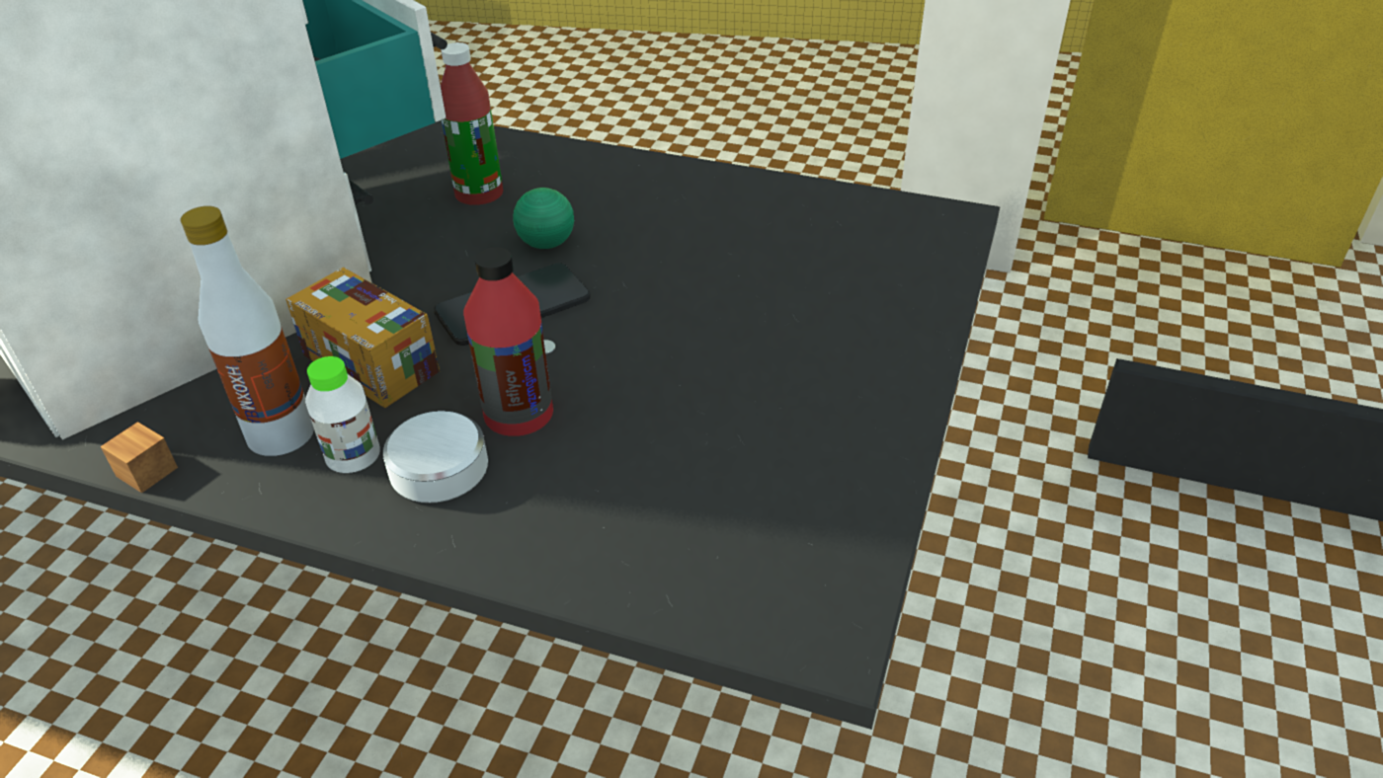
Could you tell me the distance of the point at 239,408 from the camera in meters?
0.93

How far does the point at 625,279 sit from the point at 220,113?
42.2 centimetres

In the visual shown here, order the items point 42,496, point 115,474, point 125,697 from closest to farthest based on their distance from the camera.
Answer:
point 115,474
point 125,697
point 42,496

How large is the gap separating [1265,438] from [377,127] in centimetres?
154.3

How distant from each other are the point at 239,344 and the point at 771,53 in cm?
272.5

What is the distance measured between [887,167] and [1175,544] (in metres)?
1.32

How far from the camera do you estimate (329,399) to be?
89.6cm

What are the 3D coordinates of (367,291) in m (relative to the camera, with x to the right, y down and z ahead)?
(-0.308, -0.093, 1.026)

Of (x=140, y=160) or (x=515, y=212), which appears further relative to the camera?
(x=515, y=212)

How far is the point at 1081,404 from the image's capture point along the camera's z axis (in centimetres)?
211.1

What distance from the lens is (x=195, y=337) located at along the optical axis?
3.352ft

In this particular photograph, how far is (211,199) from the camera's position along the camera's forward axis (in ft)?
3.17

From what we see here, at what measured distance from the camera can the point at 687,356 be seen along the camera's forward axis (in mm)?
1057

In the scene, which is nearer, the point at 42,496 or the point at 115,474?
the point at 115,474

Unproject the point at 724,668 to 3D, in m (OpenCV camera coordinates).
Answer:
(0.024, 0.206, 0.793)

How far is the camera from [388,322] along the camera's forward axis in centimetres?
98.9

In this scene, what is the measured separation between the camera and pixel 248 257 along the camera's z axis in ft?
3.34
